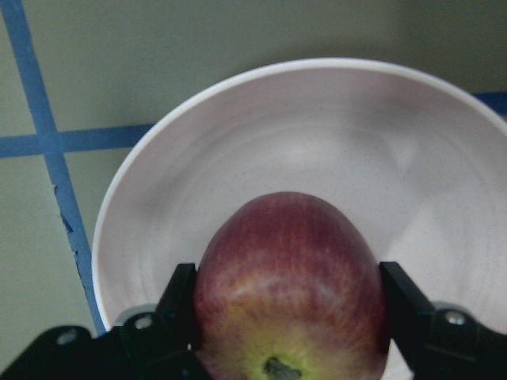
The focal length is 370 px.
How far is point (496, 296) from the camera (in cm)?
16.8
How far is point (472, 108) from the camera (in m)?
0.127
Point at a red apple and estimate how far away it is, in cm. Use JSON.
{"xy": [289, 305], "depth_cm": 11.0}
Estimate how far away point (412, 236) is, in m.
0.173
